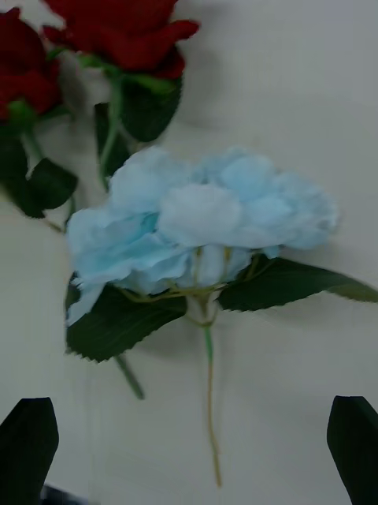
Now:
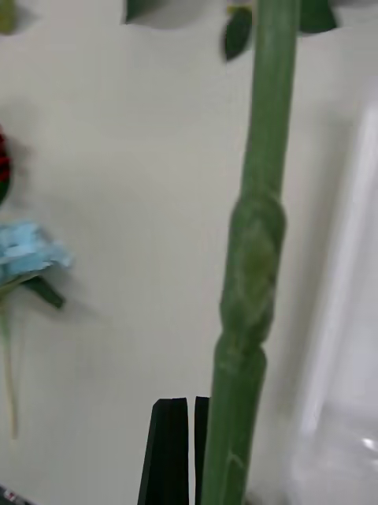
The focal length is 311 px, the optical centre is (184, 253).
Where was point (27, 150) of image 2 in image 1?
[215, 10]
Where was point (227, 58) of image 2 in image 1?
out of view
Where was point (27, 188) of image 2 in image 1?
[219, 91]
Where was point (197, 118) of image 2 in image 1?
out of view
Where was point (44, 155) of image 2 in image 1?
[259, 12]
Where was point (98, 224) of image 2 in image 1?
out of view
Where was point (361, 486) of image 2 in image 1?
out of view
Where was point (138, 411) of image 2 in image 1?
out of view
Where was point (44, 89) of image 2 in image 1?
out of view
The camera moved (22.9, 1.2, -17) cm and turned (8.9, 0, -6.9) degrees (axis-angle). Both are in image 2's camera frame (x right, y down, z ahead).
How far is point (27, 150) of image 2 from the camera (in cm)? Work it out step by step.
Same point in image 1: (215, 10)
Lens distortion: small
Corrected for the turn = (215, 10) rotated by (-8.9, 0, 6.9) degrees = (235, 85)
Shift in x = 235 − 27 = 208 px
Pixels from centre = 235 − 184 = 51 px
Depth = (focal length × move right − pixels from centre × move ahead) / shift = (311 × 22.9 − 51 × (-17)) / 208 = (7121.9 − (-867)) / 208 = 7988.9 / 208 = 38.4 cm
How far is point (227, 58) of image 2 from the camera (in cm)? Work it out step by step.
Same point in image 1: out of view, so can't triangulate
Estimated depth ≈ 29.6 cm
